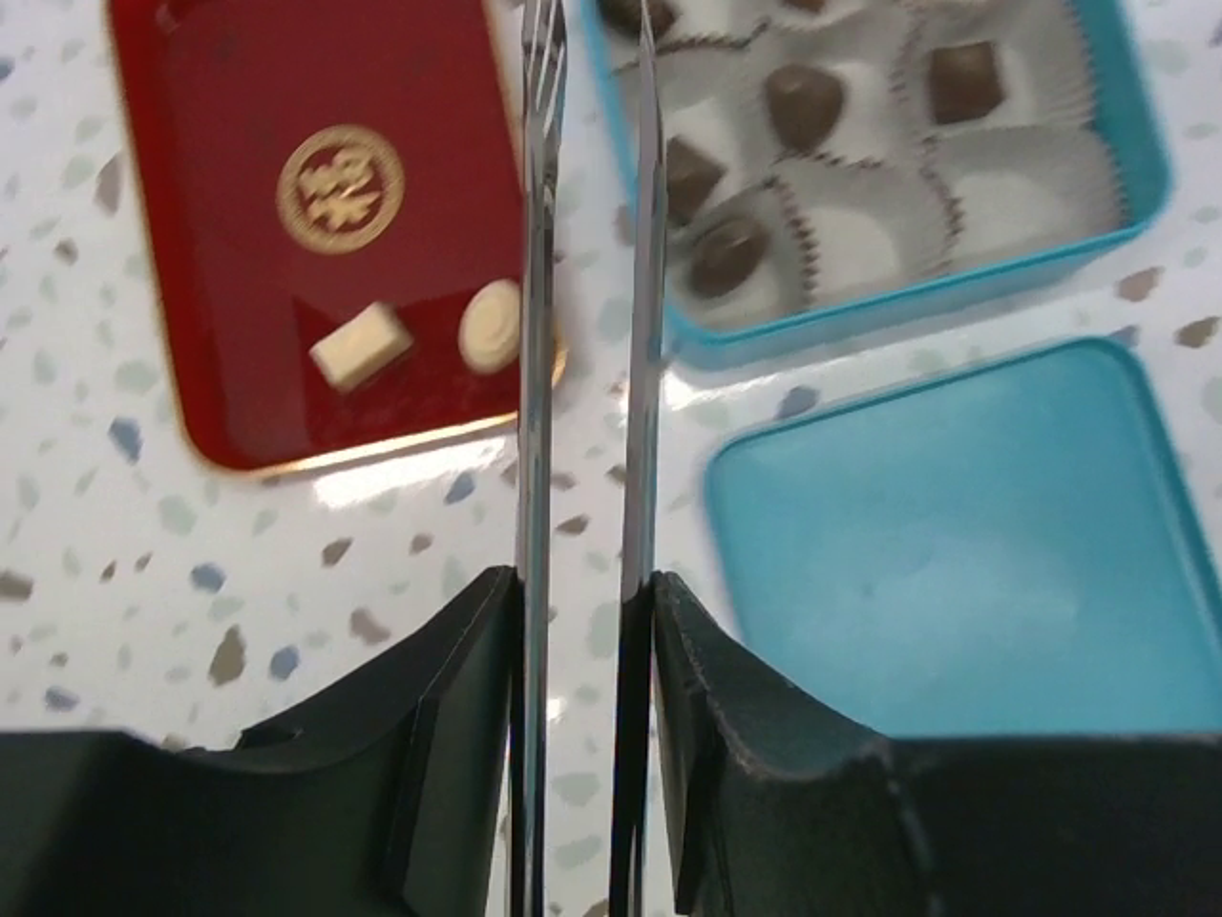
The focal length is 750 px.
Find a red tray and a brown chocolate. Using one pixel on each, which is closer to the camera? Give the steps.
Red tray: at (325, 142), depth ≈ 33.0 cm
Brown chocolate: at (965, 77), depth ≈ 29.9 cm
Compare the depths: 29.9 < 33.0
Closer: brown chocolate
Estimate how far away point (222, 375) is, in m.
0.328
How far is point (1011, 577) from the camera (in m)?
0.305
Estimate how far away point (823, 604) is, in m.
0.309
